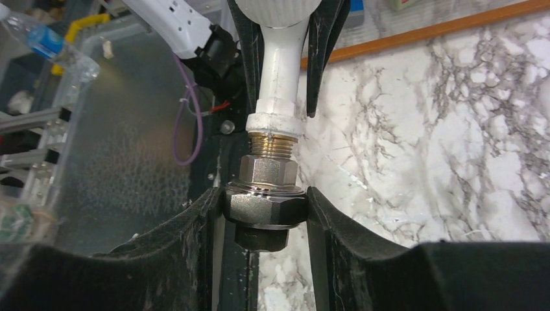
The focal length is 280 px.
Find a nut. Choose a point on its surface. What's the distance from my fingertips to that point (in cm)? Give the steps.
Where the fingertips would meet: at (266, 193), depth ≈ 14.9 cm
Nut: at (264, 171), depth ≈ 12.6 cm
Ahead = object depth - fingertip depth = 12.6 - 14.9 = -2.3 cm
Right of the fingertips ≈ 0.0 cm
Down from the fingertips ≈ -1.3 cm
Straight-line distance = sqrt(ahead^2 + right^2 + down^2) = sqrt((-2.3)^2 + 0.0^2 + (-1.3)^2) = 2.6 cm
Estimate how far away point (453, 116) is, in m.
0.432
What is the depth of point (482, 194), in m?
0.384
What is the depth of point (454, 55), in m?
0.467
